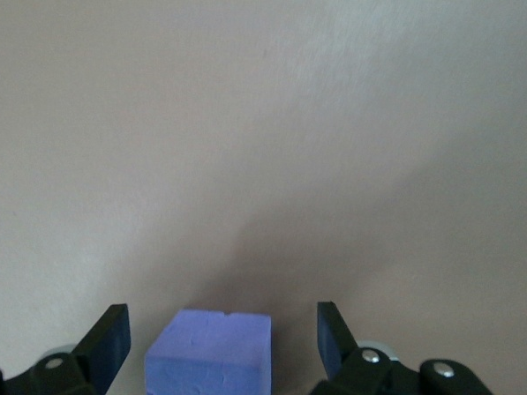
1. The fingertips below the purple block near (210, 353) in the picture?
no
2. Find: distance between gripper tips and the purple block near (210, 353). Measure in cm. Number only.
2.9
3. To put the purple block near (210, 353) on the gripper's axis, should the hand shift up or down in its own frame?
down
